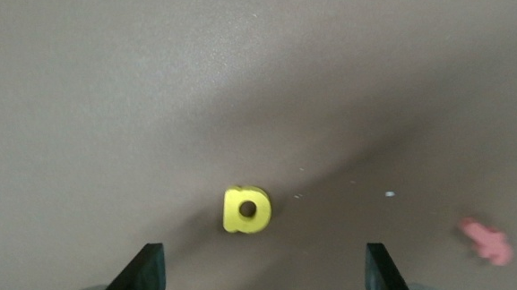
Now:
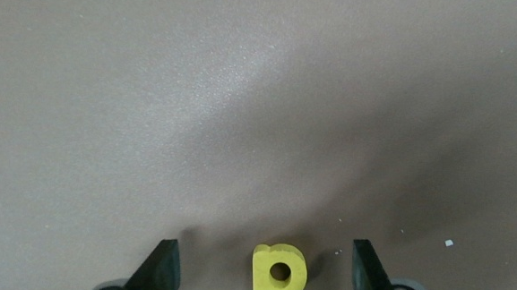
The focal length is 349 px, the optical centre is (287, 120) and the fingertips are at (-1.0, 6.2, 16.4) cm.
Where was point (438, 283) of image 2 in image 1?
[377, 225]
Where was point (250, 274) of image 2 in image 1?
[222, 210]
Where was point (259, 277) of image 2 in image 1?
[229, 212]
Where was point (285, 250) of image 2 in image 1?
[253, 190]
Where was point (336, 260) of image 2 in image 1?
[296, 202]
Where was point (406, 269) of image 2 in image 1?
[351, 214]
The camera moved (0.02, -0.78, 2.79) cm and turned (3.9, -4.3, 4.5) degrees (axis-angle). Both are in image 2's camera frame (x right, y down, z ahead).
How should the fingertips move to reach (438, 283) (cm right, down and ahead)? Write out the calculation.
In image 1: (377, 225)
Lens distortion: small
With the camera's turn undone = (377, 225) rotated by (-3.9, 4.3, -4.5) degrees = (417, 245)
Shift in y = 245 − 283 = -38 px
Pixels from centre = 245 − 120 = 125 px
Depth = (focal length × move down − pixels from centre × move ahead) / shift = (349 × (-0.78) − 125 × 2.79) / (-38) = (-272.22 − 348.75) / (-38) = -620.97 / (-38) = 16.3 cm
Right of the camera = (x − centre x) × depth / focal length = (438 − 287) × 16.3 / 349 = 7.1 cm
Down from the camera = (y − centre y) × depth / focal length = (283 − 120) × 16.3 / 349 = 7.6 cm
Offset = (right, down, depth) − fingertips = (7.1, 7.6, 16.3) − (-1.0, 6.2, 16.4) = (8.1, 1.4, -0.1) cm
Between the fingers? no
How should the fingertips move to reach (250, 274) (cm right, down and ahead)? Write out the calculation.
In image 1: (222, 210)
Lens distortion: small
With the camera's turn undone = (222, 210) rotated by (-3.9, 4.3, -4.5) degrees = (256, 239)
Shift in y = 239 − 274 = -35 px
Pixels from centre = 239 − 120 = 119 px
Depth = (focal length × move down − pixels from centre × move ahead) / shift = (349 × (-0.78) − 119 × 2.79) / (-35) = (-272.22 − 332.01) / (-35) = -604.23 / (-35) = 17.3 cm
Right of the camera = (x − centre x) × depth / focal length = (250 − 287) × 17.3 / 349 = -1.8 cm
Down from the camera = (y − centre y) × depth / focal length = (274 − 120) × 17.3 / 349 = 7.6 cm
Offset = (right, down, depth) − fingertips = (-1.8, 7.6, 17.3) − (-1.0, 6.2, 16.4) = (-0.8, 1.4, 0.9) cm
Between the fingers? maybe
